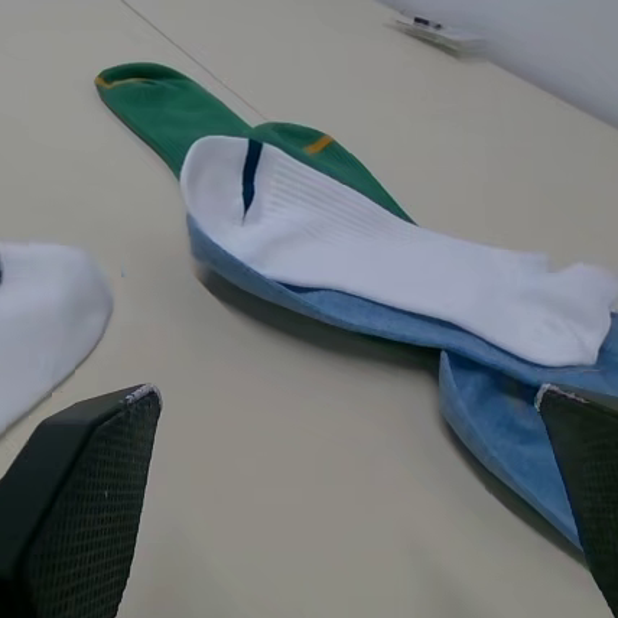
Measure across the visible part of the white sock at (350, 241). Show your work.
Real span ≈ 21.0 cm
Endpoints: (181, 179), (604, 335)
Span in pixels = √((604 - 181)² + (335 - 179)²) = 451 px
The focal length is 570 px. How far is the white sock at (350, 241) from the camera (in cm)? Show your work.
Depth = focal length × real span / span in pixels = 570 × 21.0 / 451 = 26.5 cm
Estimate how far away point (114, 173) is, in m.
0.312
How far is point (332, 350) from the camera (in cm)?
24.2
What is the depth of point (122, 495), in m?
0.082
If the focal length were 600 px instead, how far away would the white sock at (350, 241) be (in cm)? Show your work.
Depth = focal length × real span / span in pixels = 600 × 21.0 / 451 = 27.9 cm
